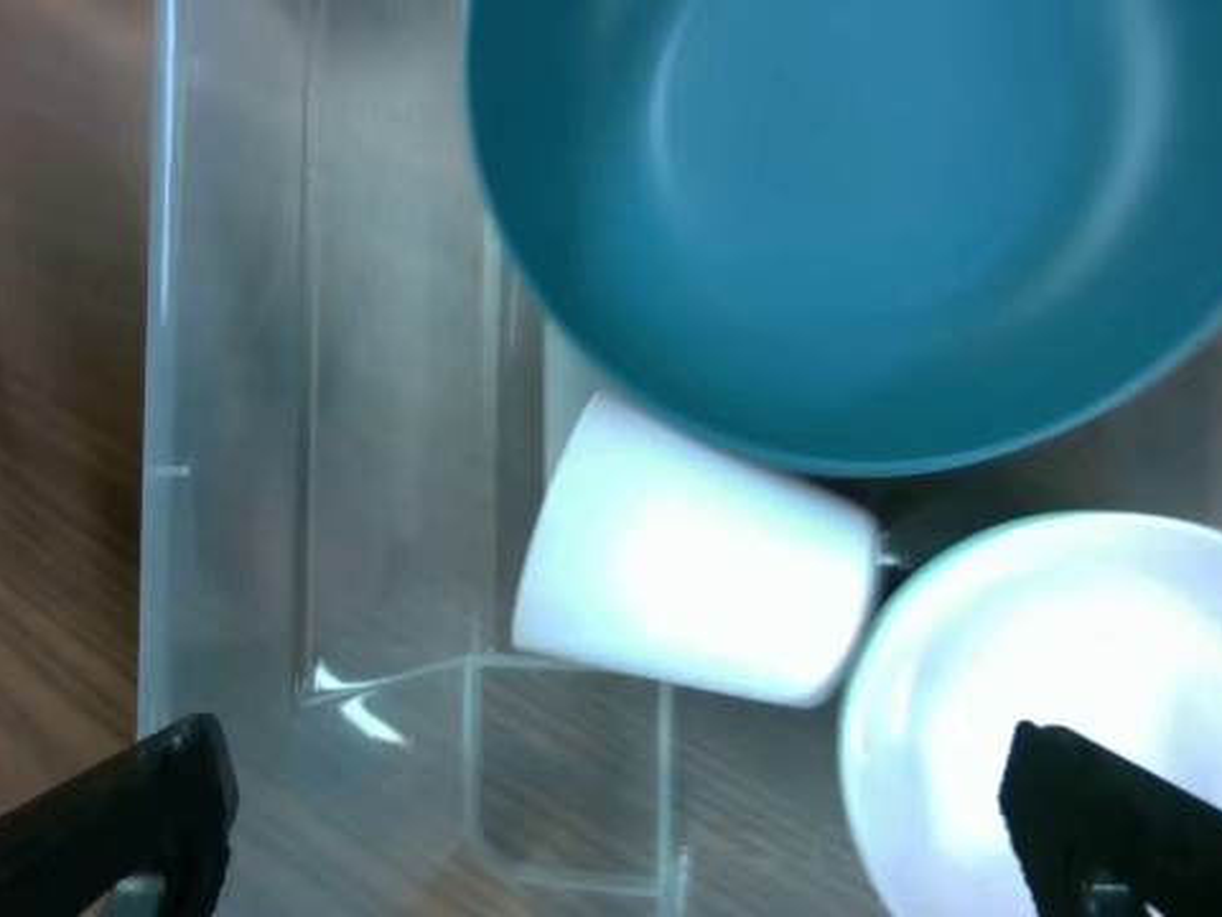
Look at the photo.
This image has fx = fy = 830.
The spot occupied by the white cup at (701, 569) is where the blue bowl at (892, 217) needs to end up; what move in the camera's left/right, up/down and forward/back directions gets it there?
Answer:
5.8 centimetres left; 9.7 centimetres down; 3.5 centimetres back.
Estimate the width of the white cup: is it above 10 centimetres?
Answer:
No.
